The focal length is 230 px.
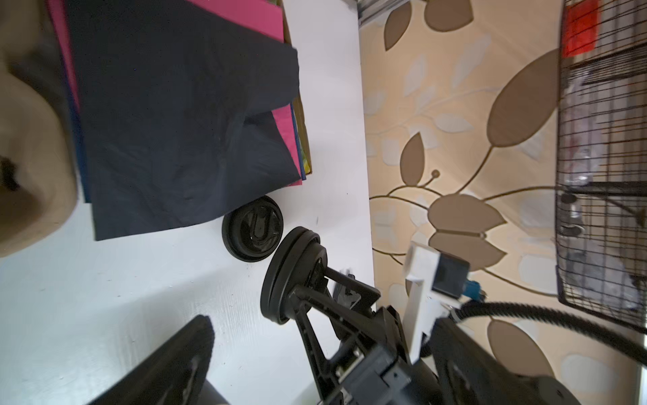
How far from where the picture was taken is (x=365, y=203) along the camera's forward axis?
0.509 metres

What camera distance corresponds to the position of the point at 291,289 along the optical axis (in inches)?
7.84

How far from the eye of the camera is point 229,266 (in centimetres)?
29.4

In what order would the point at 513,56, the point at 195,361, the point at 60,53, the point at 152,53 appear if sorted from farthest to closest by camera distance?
1. the point at 513,56
2. the point at 152,53
3. the point at 60,53
4. the point at 195,361

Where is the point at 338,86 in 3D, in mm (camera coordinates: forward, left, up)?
(439, -29, 211)

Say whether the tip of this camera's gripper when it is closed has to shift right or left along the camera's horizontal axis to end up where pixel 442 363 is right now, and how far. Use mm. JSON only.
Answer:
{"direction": "right", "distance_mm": 46}

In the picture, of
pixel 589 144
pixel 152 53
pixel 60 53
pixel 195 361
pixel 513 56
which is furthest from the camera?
pixel 513 56

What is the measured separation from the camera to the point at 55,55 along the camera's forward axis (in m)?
0.153

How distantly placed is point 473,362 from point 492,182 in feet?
1.464

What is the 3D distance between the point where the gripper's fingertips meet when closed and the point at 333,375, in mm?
106

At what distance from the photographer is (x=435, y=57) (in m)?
0.451

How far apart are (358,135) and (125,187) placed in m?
0.409

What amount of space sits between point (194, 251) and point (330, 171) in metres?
0.256

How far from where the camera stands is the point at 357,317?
178mm

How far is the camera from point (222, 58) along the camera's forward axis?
22.3 centimetres

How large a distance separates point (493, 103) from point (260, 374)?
56.6 cm

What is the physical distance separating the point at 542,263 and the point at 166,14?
1.964 feet

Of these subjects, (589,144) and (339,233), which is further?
(339,233)

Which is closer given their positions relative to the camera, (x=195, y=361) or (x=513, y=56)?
(x=195, y=361)

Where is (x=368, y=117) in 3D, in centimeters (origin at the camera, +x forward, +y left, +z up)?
(57.2, -11.5, 20.2)

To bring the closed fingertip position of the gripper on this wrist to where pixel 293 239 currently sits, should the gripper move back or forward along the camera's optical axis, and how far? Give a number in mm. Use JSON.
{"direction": "forward", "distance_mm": 125}

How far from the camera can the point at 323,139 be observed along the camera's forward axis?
414mm

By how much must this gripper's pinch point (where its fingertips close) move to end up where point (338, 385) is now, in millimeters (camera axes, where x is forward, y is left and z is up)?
(73, -12, -76)

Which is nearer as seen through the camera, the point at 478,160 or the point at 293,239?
the point at 293,239

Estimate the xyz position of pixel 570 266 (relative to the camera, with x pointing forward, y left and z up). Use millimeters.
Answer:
(257, -281, -67)

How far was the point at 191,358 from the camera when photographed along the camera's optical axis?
0.080 meters

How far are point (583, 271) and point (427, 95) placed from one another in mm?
365
